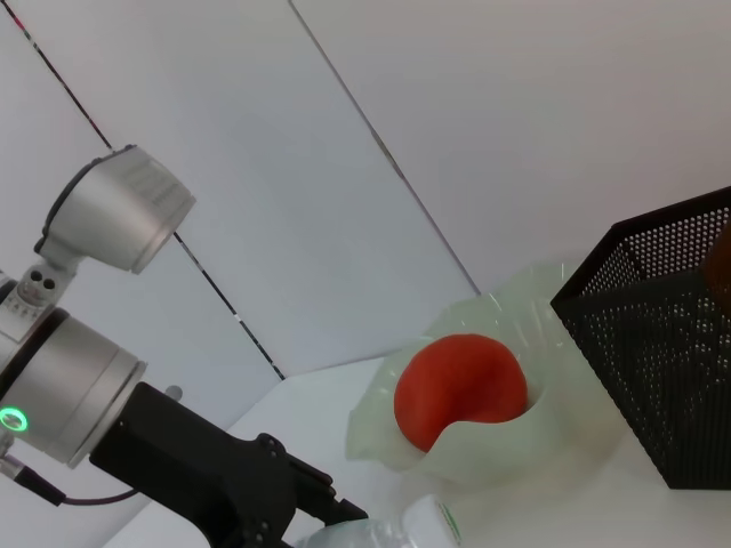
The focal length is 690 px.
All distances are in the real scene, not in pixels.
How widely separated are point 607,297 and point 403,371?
22.1 centimetres

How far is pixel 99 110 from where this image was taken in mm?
861

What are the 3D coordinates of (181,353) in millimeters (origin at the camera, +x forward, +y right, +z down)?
(886, -245, 99)

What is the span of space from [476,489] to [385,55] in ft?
1.109

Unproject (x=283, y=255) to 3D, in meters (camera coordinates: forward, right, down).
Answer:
(0.797, -0.103, -0.024)

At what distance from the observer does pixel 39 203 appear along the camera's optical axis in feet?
2.689

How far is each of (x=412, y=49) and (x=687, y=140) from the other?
0.700 ft

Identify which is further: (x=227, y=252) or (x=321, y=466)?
(x=227, y=252)

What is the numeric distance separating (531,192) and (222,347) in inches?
20.65

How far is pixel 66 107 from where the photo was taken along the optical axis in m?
0.857

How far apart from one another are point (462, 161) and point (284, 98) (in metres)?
0.196

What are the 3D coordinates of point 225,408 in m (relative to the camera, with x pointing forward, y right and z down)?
(0.907, -0.193, 0.174)

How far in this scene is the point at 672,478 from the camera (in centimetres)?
32.3

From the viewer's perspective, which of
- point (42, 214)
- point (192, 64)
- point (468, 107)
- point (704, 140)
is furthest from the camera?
point (42, 214)

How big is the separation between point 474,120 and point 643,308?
0.957ft

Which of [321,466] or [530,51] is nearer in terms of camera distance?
[530,51]

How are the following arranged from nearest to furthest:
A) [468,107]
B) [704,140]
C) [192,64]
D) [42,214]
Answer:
[704,140], [468,107], [192,64], [42,214]

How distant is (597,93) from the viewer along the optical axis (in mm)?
459

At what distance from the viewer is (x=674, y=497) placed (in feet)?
1.058

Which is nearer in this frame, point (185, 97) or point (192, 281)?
point (185, 97)

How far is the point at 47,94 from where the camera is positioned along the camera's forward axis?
846 millimetres

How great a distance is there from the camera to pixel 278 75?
64.6 centimetres

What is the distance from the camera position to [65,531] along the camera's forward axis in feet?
2.584
